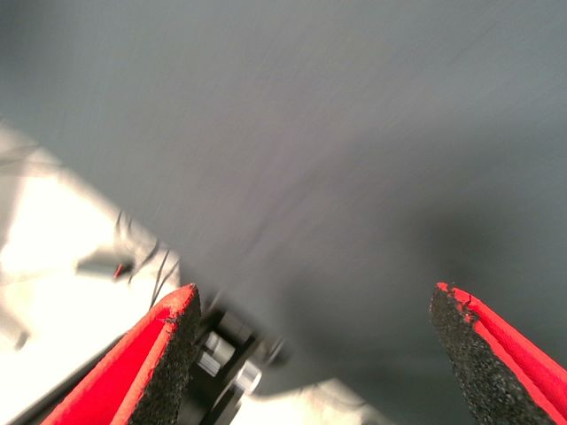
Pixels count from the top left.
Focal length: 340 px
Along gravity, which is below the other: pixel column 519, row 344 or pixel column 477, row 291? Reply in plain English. Pixel column 477, row 291 is lower.
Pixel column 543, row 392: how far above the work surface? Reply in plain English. Its height is 2.8 inches.
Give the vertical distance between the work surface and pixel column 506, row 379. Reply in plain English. It's 2.7 inches up.
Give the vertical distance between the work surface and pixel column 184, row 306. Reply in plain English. Its height is 3.1 inches.
